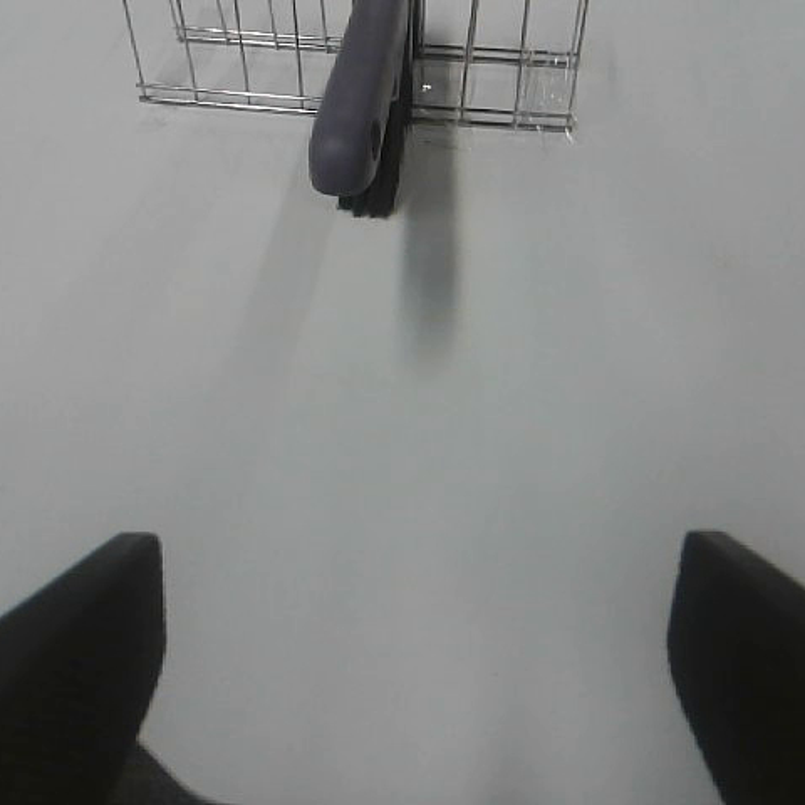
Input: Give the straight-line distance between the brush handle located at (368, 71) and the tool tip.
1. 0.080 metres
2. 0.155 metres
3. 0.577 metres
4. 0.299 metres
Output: 4.
